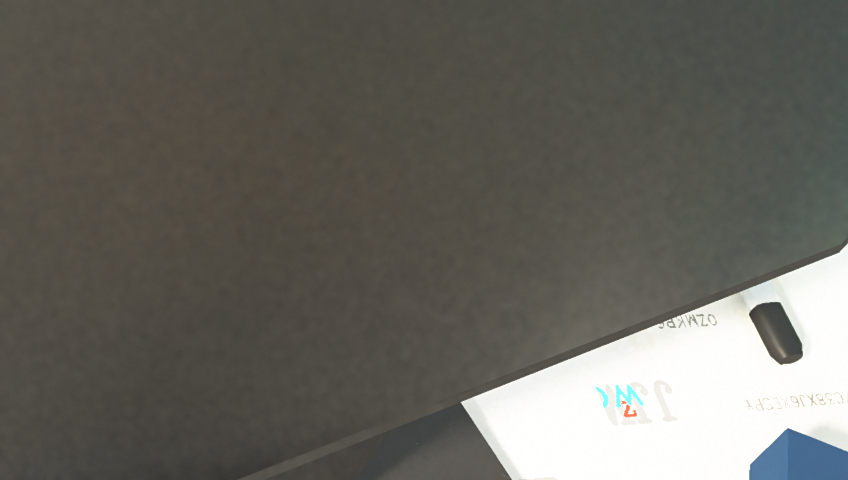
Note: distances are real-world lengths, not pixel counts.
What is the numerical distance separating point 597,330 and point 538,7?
0.270 m

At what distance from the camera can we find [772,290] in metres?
0.869

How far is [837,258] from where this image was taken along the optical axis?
92.2 centimetres

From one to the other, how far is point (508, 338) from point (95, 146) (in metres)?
0.280

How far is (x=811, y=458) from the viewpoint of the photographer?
2.536 ft

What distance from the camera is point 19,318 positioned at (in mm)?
390

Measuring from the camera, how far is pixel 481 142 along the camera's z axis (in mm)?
453

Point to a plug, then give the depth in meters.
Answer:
(773, 323), 0.852 meters

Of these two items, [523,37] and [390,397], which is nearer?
[523,37]

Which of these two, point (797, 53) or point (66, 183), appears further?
point (797, 53)

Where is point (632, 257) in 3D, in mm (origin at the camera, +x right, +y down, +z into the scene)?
(75, 6, 608)

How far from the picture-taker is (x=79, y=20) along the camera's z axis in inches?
12.21

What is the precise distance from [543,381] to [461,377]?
0.594 feet

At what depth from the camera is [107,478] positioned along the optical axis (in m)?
0.501

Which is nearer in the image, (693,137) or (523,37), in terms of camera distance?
(523,37)

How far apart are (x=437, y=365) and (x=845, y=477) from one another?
10.80 inches

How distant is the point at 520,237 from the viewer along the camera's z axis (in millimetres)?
529

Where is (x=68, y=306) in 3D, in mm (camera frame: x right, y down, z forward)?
(-84, 16, 399)
